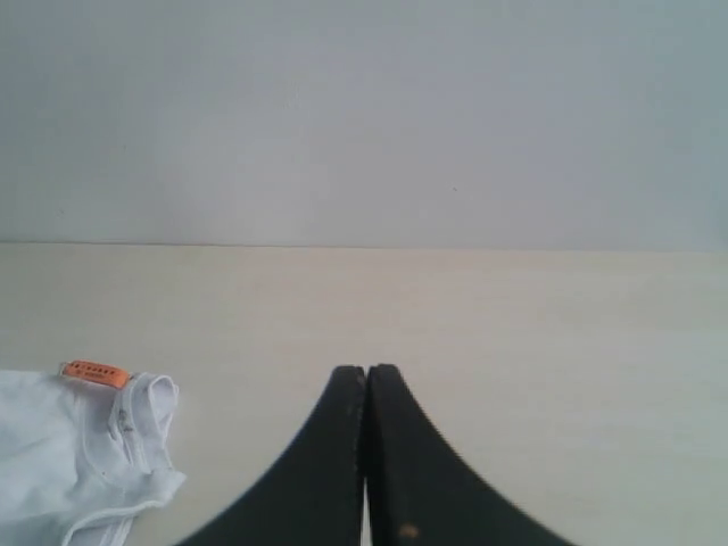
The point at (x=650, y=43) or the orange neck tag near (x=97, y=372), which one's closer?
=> the orange neck tag near (x=97, y=372)
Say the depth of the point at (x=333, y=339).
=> 52.5cm
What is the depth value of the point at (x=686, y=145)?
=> 56.7cm
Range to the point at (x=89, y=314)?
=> 55.8cm
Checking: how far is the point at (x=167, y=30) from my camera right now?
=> 51.2cm
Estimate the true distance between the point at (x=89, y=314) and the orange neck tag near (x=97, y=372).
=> 15.6cm
